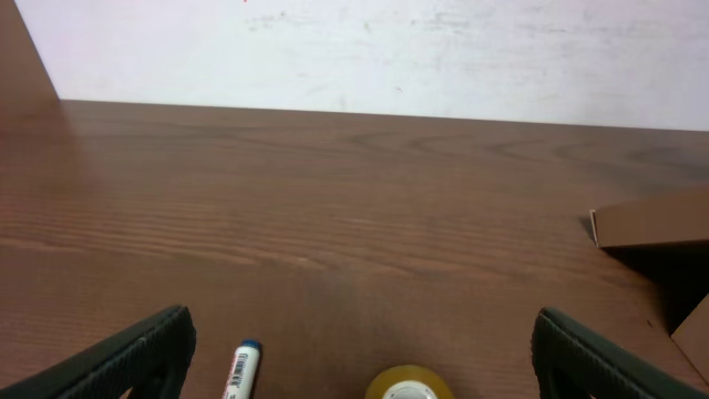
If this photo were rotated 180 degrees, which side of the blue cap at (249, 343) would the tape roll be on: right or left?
Left
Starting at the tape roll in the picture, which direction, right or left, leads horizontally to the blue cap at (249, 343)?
Left
